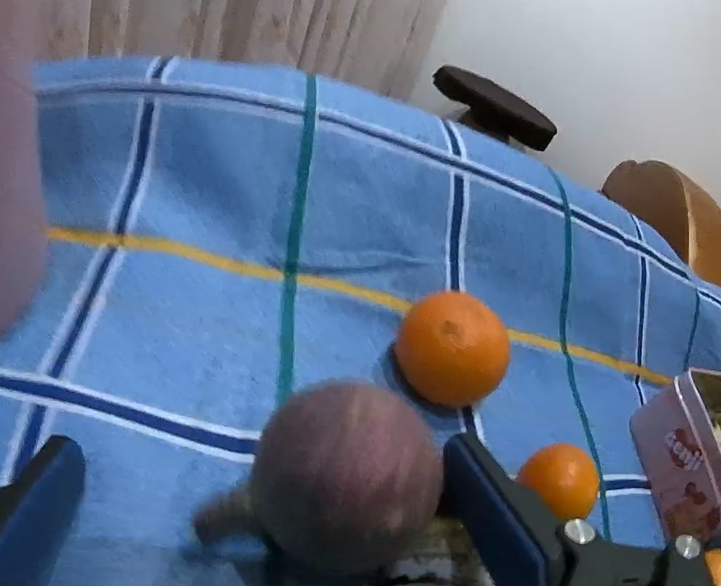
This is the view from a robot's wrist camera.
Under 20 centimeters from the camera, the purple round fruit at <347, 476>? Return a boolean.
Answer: True
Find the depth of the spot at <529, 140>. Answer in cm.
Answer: The camera is 180.2 centimeters from the spot at <529, 140>.
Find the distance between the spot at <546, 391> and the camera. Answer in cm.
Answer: I'd estimate 20.6 centimeters.
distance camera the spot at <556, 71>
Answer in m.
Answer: Close to 2.019 meters.
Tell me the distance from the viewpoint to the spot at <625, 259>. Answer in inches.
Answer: Its depth is about 10.1 inches.
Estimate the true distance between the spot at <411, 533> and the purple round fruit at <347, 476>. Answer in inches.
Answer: They're about 0.9 inches apart.
